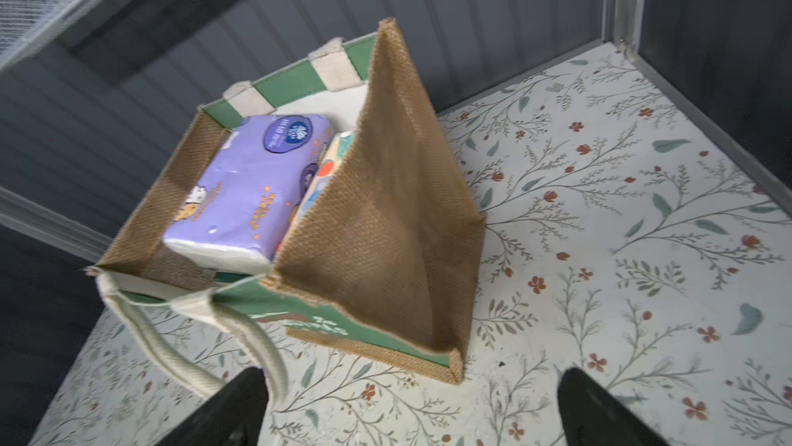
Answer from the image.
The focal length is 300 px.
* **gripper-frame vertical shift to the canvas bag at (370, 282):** Down: 3.0cm.
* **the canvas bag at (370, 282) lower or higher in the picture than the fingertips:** Higher.
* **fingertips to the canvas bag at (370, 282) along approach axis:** 8.6cm.
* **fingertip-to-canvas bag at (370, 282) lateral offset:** Left: 2.9cm.
